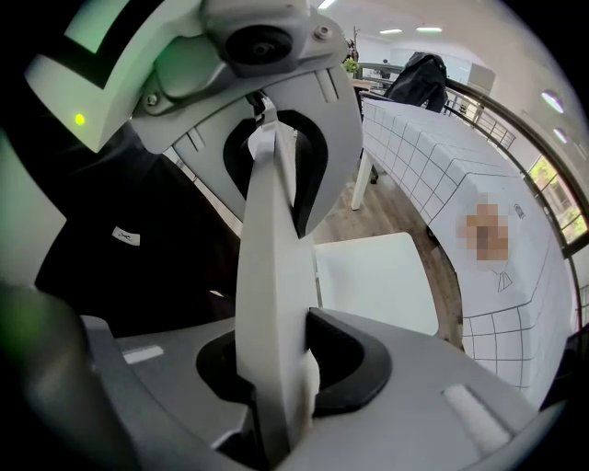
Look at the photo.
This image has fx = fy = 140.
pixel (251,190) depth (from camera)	90 millimeters
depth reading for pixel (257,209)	81 millimeters
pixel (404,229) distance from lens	903 millimeters
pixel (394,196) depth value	1043 millimeters
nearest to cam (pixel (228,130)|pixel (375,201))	pixel (228,130)
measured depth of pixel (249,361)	44 millimeters
